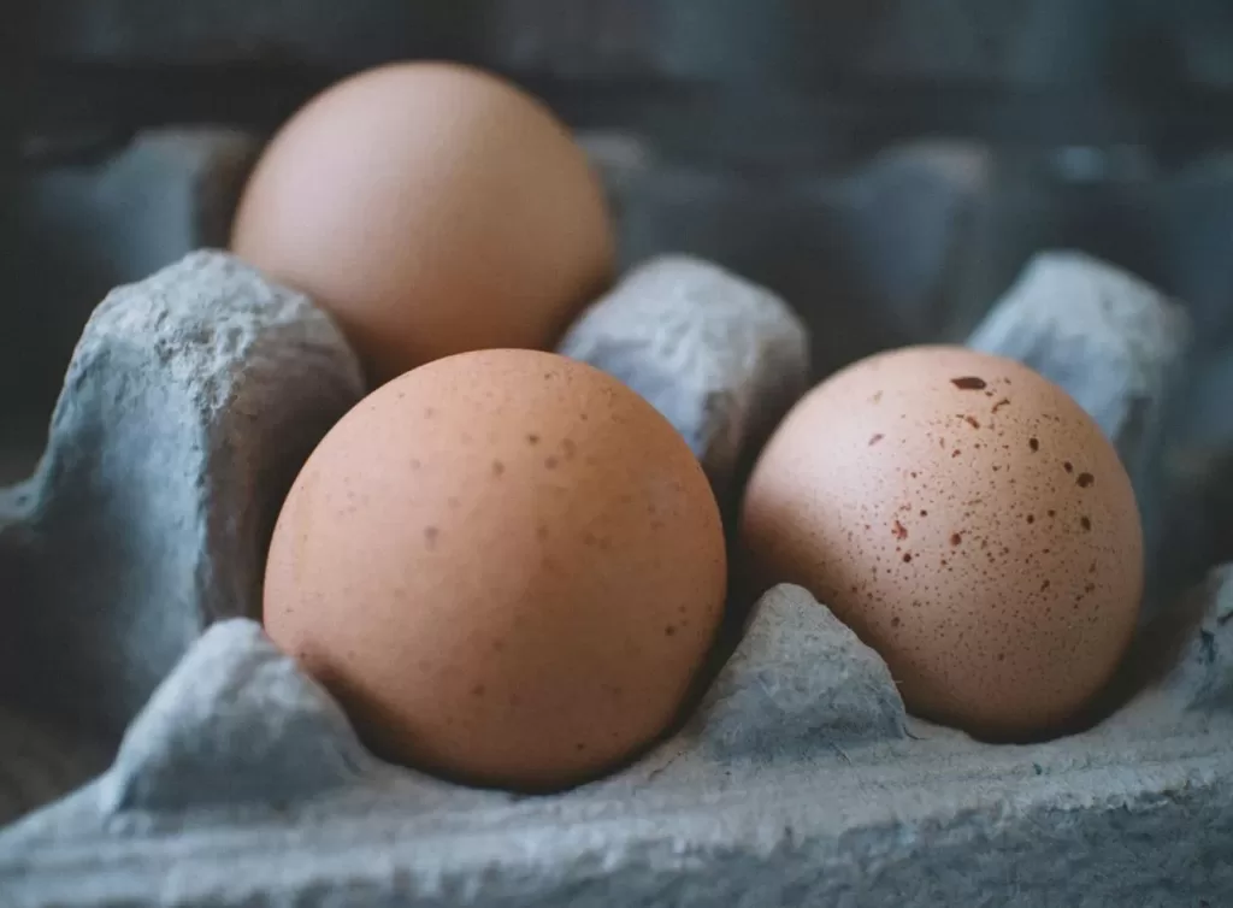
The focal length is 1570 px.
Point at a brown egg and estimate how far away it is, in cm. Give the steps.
Location: (502, 569)
Opposite edges: (276, 532), (720, 606)
Size in the image = √((720 − 276)² + (606 − 532)²) = 450 px
True size ≈ 4.4 cm
Depth = focal length × true size ÷ size in the image = 1570 × 4.4 ÷ 450 = 15.4 cm
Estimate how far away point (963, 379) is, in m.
0.177
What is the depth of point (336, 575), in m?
0.154
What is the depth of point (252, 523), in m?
0.177
